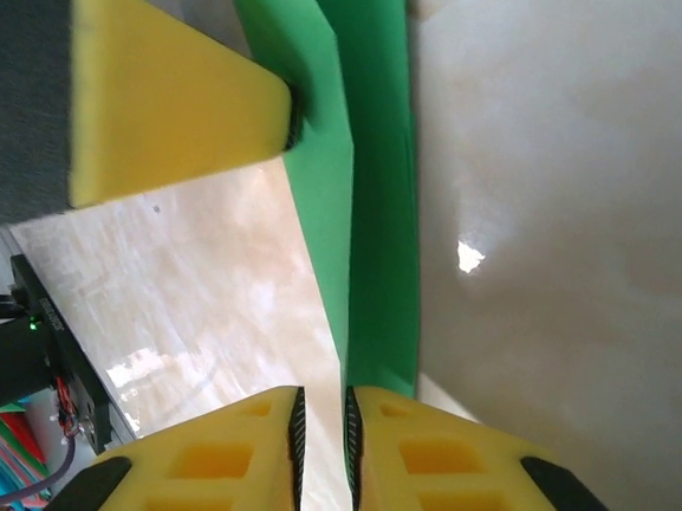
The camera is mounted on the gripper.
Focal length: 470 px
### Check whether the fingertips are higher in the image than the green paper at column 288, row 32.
no

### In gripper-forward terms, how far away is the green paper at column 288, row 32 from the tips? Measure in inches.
1.2

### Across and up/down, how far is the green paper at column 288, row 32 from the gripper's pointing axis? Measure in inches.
0.3 left and 2.7 up

